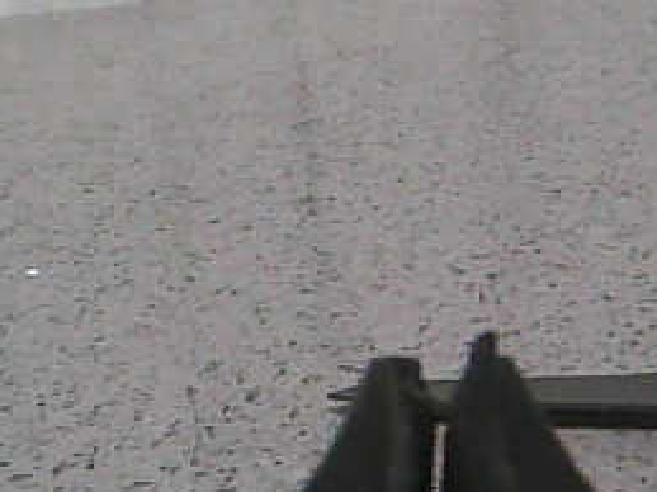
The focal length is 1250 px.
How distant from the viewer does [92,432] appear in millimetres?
299

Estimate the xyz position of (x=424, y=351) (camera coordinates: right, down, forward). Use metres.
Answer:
(0.023, 0.025, 0.307)

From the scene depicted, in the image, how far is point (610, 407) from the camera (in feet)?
0.88

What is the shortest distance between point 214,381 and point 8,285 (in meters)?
0.09

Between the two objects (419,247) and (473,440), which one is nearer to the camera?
(473,440)

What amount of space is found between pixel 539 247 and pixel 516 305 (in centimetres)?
3.0

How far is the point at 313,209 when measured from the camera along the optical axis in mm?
386

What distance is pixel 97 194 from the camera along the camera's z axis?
1.381ft

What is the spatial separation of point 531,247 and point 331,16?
24.6 cm

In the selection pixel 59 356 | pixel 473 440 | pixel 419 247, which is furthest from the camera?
pixel 419 247

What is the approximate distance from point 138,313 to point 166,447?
0.06 metres

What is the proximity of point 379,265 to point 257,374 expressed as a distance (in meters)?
0.06

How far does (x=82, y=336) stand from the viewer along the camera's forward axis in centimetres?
34.0

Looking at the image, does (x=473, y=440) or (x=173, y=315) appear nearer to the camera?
(x=473, y=440)

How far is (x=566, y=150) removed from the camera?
39.8cm

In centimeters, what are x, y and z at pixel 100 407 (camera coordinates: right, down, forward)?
(-5.3, 3.7, 30.8)

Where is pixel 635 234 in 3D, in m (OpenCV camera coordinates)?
(0.085, -0.003, 0.343)

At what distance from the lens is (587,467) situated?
26.2 cm

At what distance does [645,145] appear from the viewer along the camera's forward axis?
39.3cm

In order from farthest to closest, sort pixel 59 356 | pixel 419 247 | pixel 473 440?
pixel 419 247
pixel 59 356
pixel 473 440

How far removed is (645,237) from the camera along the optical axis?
0.34 m
